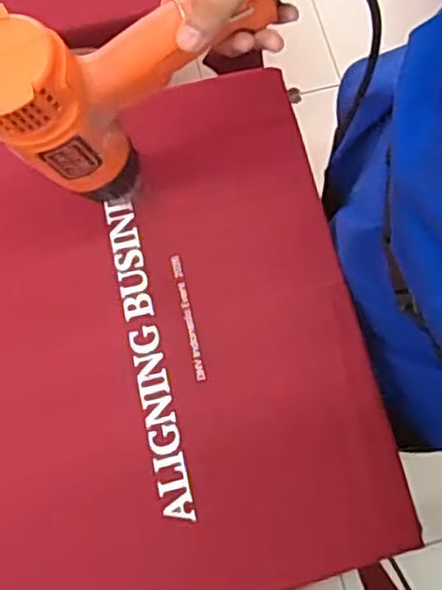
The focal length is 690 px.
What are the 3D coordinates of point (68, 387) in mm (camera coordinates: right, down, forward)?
(-117, 66, 557)

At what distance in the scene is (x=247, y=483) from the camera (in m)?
0.557

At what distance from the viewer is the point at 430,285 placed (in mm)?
410

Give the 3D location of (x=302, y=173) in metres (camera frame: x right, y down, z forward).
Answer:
(0.072, -0.108, 0.602)

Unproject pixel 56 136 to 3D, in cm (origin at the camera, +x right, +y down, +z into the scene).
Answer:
(-9.6, -9.3, 39.4)

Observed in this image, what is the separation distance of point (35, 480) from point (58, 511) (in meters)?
0.027

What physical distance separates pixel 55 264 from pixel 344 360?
24.5cm

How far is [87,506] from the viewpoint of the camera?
0.547m

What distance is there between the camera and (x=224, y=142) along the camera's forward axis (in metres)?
0.591

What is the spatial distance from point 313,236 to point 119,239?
16.4 centimetres

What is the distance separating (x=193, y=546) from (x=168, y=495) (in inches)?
1.51

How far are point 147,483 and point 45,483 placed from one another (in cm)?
7.4

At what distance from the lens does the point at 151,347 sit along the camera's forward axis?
56.8cm

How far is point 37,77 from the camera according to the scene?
1.151ft

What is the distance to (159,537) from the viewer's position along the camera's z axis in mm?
548

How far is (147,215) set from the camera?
581mm

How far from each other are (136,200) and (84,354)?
0.425 feet

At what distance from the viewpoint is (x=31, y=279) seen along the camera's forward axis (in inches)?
22.22
